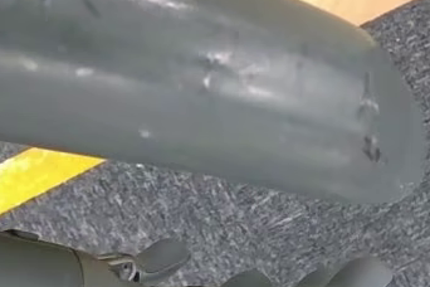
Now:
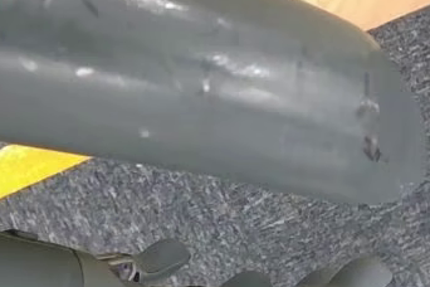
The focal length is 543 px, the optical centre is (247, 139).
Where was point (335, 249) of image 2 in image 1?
[344, 244]
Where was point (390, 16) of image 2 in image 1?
[386, 8]
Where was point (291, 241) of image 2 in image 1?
[300, 237]
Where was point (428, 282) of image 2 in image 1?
out of view
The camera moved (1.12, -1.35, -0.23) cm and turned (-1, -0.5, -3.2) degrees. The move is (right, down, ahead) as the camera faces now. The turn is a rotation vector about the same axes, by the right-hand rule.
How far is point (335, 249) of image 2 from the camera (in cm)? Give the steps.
Same point in image 1: (344, 244)
Lens distortion: small
With the camera's turn undone = (344, 244) rotated by (1, 0.5, 3.2) degrees = (343, 240)
Shift in y = 240 - 249 = -9 px, too small to triangulate
Depth by eye: about 73.6 cm
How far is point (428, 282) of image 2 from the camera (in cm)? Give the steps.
Same point in image 1: out of view, so can't triangulate
Depth by eye: about 73.3 cm
